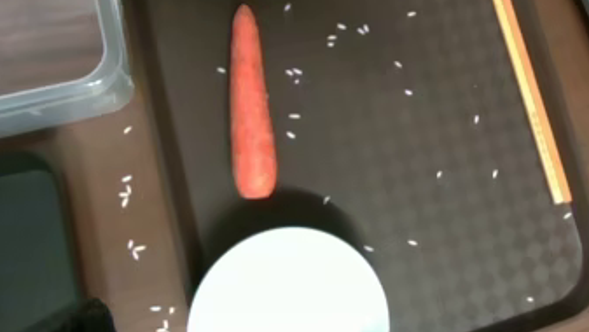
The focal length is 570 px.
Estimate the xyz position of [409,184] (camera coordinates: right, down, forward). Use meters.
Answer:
(0.085, 0.013, 0.412)

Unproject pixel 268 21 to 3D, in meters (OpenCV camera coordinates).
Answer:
(-0.018, -0.106, 0.419)

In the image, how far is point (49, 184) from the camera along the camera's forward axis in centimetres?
39.9

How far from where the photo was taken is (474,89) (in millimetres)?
421

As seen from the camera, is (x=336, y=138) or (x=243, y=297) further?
(x=336, y=138)

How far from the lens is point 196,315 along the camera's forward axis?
1.152 ft

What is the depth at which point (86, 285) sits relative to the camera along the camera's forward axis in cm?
39.8

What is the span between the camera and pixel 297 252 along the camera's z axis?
36.5cm

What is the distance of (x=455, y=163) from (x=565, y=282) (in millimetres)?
123

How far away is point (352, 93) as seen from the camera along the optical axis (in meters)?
0.42

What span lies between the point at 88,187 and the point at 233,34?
141 mm

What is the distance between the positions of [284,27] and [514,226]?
0.747 feet

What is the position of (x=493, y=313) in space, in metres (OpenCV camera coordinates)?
(0.145, 0.108, 0.405)

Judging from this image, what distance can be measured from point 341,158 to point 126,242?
0.15 m

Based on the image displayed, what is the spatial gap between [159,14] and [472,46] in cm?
23.4

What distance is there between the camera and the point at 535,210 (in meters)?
0.41

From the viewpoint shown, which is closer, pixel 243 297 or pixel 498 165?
pixel 243 297

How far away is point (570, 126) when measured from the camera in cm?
42.1

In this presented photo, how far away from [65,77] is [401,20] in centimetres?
24.1

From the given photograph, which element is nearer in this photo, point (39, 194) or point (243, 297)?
point (243, 297)

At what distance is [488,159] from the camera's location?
41.6 cm
